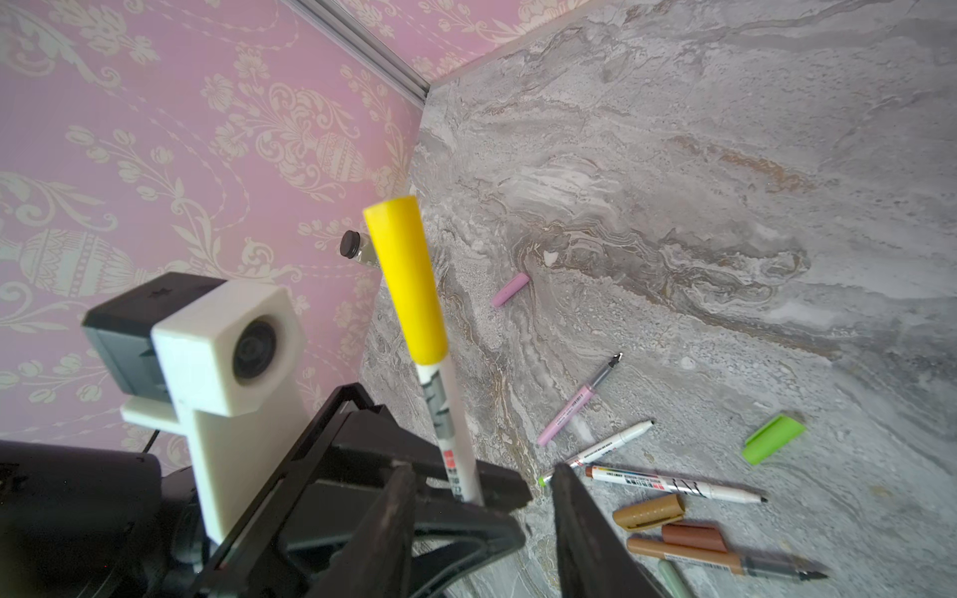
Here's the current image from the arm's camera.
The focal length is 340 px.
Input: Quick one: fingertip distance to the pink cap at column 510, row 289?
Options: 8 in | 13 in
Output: 13 in
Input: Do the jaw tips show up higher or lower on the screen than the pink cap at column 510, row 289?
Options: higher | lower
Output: lower
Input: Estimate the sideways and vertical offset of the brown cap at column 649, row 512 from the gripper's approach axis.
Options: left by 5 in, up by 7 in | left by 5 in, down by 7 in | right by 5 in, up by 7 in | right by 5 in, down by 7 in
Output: right by 5 in, down by 7 in
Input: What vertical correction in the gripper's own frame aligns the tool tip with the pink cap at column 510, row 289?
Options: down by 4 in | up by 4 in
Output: down by 4 in
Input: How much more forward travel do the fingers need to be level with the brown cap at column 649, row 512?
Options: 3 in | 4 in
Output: 4 in
